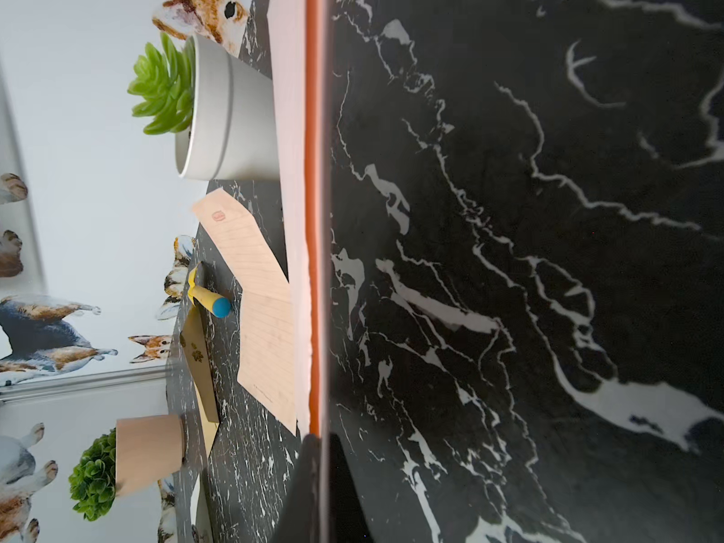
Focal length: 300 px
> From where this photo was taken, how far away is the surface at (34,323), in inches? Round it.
Somewhere near 22 in.
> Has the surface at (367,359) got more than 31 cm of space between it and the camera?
no
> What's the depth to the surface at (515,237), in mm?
125 mm.
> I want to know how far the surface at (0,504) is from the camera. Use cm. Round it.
I'd estimate 56 cm.
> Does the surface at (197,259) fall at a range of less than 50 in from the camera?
yes
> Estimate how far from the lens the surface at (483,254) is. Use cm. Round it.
Close to 13 cm.
